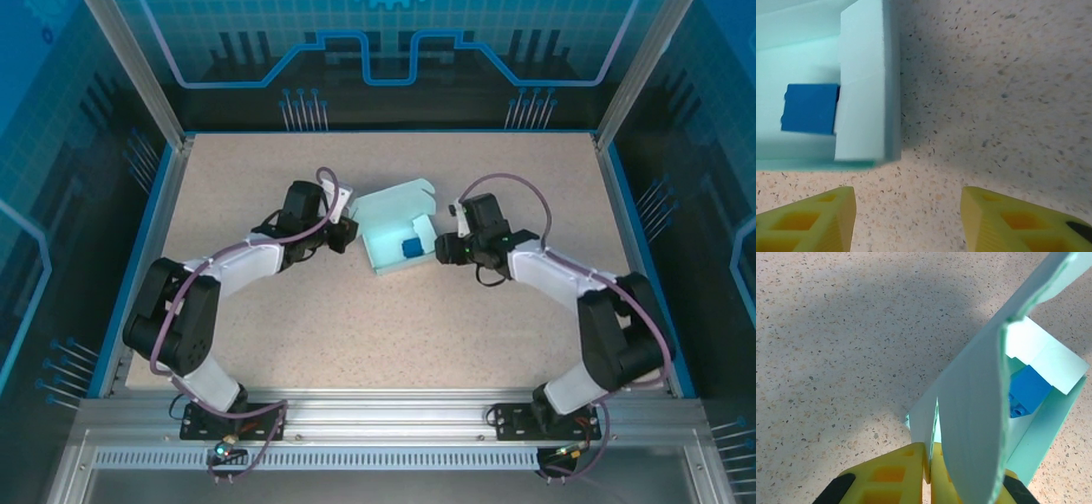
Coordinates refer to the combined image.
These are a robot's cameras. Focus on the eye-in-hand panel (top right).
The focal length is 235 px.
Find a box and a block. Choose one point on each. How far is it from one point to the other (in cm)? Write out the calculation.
Box: at (869, 79), depth ~ 13.0 cm
Block: at (809, 109), depth ~ 14.5 cm
Difference in the image plane ~ 4.3 cm
Depth difference = 14.5 - 13.0 = 1.5 cm
Total distance = sqrt(difference in the image plane**2 + depth difference**2) = sqrt(4.3**2 + 1.5**2) = 4.6 cm
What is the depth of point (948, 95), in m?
0.173
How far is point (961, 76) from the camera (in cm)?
17.3
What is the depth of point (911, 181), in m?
0.167
